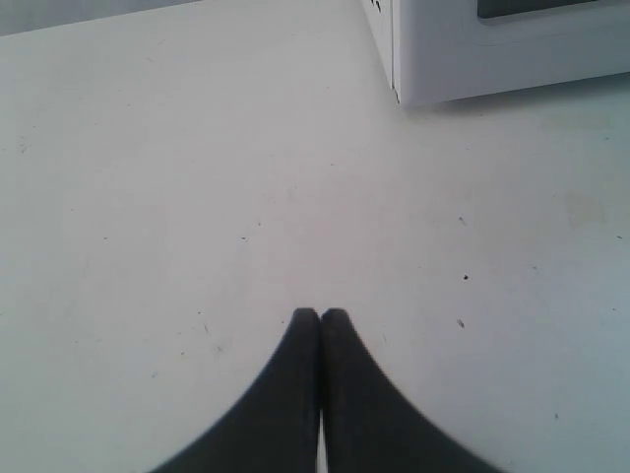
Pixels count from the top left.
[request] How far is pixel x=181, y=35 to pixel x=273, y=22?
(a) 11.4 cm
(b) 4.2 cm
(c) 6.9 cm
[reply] a
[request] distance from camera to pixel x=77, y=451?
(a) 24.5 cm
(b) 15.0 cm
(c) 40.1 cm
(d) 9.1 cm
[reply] a
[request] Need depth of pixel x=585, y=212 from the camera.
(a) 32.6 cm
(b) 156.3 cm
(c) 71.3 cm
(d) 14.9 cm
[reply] a
